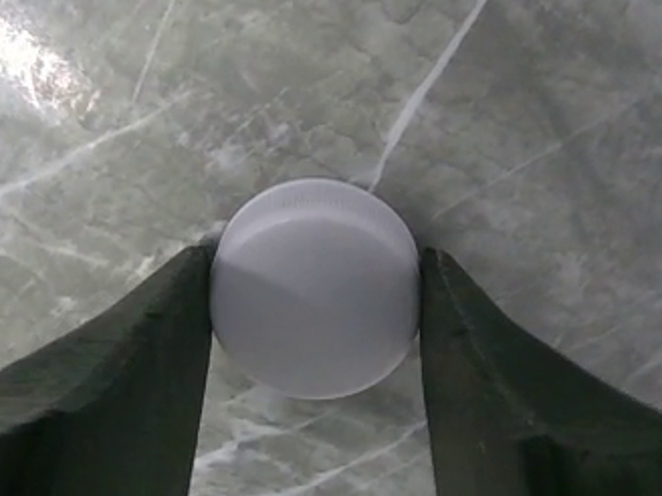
Estimate the distance that separates the white cap seen at 315,277 and point 243,390.
Answer:
39 mm
How much further away from here is the white cap seen at 315,277 than point 483,446?
Answer:
59 mm
Length of the straight line joining point 600,140 and point 148,380?
Answer:
88 mm
Which is closer to the camera if you compare point 243,390 and point 471,390?
Answer:
Point 471,390
What is the direct line distance between point 471,390 and point 483,446?
Answer:
8 mm
